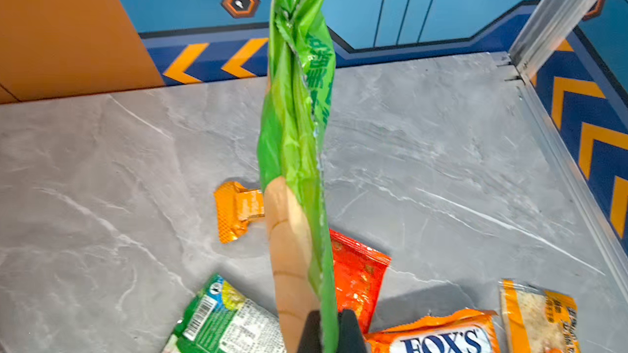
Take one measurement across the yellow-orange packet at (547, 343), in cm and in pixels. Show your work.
Real span: about 7.2 cm
Edge pixels: (507, 349), (576, 339)
Span in the image = sqrt((576 - 507)^2 + (349 - 339)^2) = 70 px
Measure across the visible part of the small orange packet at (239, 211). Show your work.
Real span: about 6.1 cm
Edge pixels: (236, 181), (243, 235)
Span in the image = sqrt((243 - 236)^2 + (235 - 181)^2) = 54 px
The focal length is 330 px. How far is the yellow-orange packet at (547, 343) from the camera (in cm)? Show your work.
Distance = focal length * real span / span in the image = 330 * 7.2 / 70 = 33.9 cm
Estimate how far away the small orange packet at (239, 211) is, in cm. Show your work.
Distance = focal length * real span / span in the image = 330 * 6.1 / 54 = 37.3 cm
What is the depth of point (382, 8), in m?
0.460
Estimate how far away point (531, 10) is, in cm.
51.3
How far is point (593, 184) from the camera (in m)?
0.485
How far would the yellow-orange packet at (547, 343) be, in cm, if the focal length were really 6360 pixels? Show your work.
Distance = focal length * real span / span in the image = 6360 * 7.2 / 70 = 654.2 cm
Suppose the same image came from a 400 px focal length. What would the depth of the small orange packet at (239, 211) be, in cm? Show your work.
Distance = focal length * real span / span in the image = 400 * 6.1 / 54 = 45.2 cm
